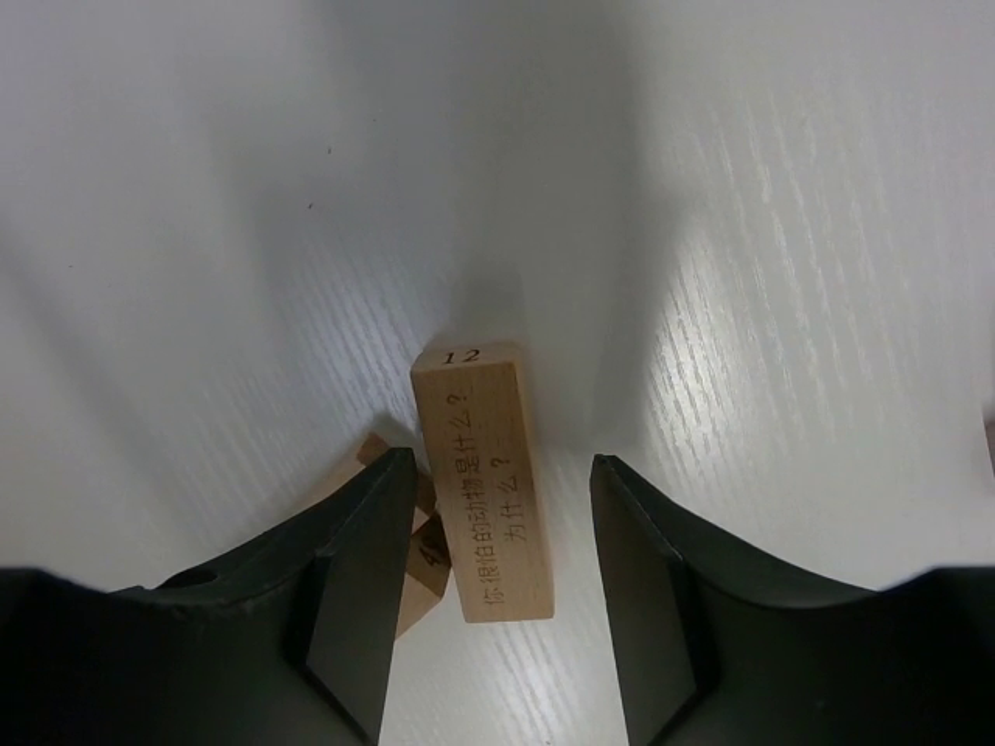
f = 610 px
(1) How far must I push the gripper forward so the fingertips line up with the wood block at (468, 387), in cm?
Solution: 0.8 cm
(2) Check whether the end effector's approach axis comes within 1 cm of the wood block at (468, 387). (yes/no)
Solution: no
